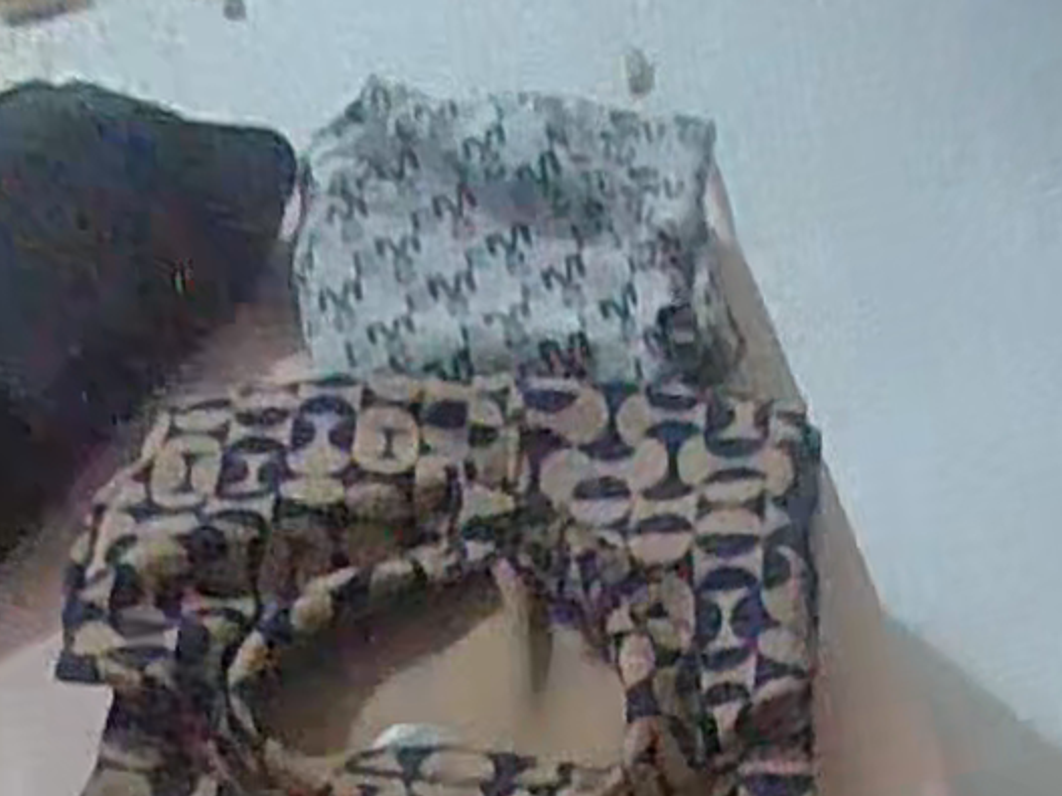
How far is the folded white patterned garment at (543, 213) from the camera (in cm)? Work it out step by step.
Edge pixels: (296, 224), (711, 238)
True size ≈ 23.4 cm
Size in pixels = √((711 − 296)² + (238 − 224)²) = 415 px
Focal length ≈ 1490 px
Depth = focal length × true size ÷ size in pixels = 1490 × 23.4 ÷ 415 = 84.0 cm
